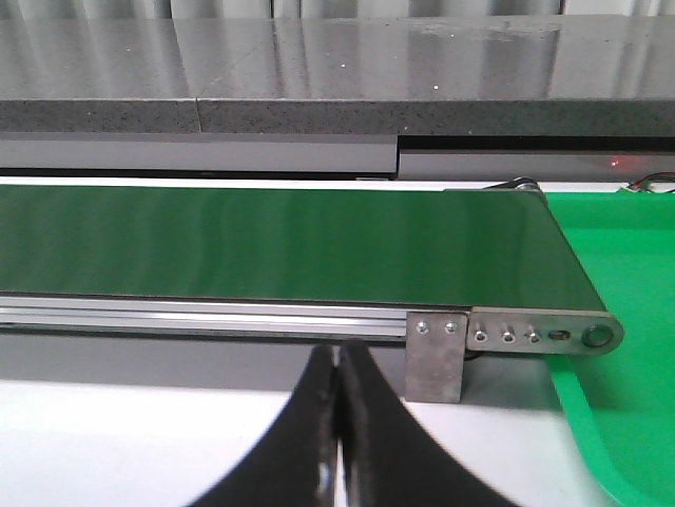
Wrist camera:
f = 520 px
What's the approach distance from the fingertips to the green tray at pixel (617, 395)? 0.170 m along the approach axis.
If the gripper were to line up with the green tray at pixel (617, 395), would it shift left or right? I'd say right.
